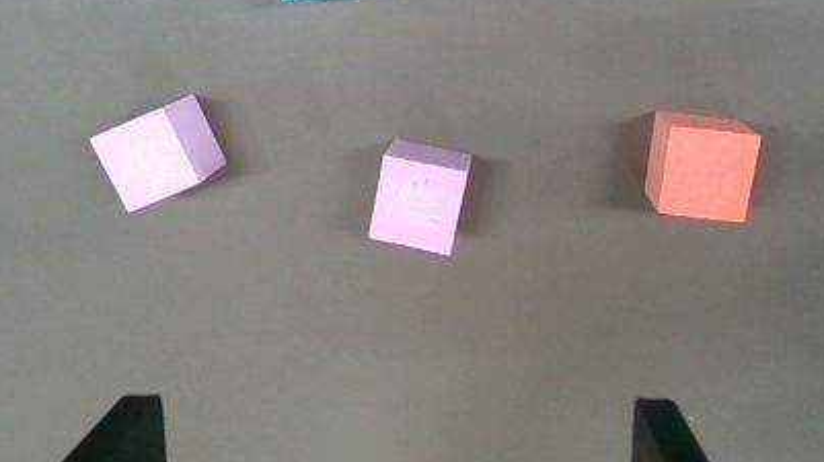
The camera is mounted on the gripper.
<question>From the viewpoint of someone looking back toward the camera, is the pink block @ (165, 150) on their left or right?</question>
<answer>right</answer>
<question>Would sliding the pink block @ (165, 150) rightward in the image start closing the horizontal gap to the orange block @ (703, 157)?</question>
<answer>yes</answer>
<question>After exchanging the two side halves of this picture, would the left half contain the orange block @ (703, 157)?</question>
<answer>yes</answer>
